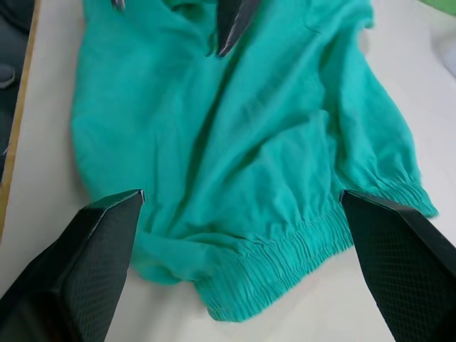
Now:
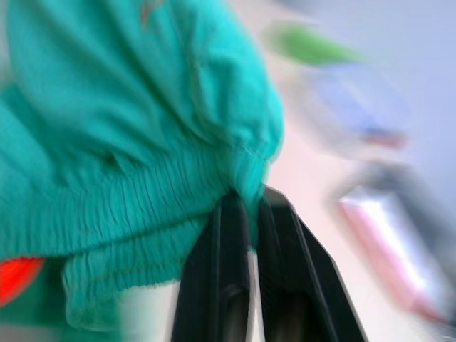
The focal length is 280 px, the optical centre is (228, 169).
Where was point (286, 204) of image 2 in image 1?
on the gripper
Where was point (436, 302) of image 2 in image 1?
out of view
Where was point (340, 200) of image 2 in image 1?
out of view
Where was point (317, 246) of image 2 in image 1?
on the gripper
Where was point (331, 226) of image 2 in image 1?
out of view
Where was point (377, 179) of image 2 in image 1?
out of view
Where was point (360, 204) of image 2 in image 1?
out of view
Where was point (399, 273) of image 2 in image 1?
out of view
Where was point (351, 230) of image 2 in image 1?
out of view
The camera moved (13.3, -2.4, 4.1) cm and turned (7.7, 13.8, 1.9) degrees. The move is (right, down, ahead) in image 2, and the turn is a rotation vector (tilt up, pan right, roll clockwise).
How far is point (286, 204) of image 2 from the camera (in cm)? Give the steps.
Same point in image 1: it moves with the camera, so can't triangulate
Depth by eye: about 8.1 cm
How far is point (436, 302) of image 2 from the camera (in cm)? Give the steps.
Same point in image 1: out of view, so can't triangulate
Depth by eye: about 33.9 cm
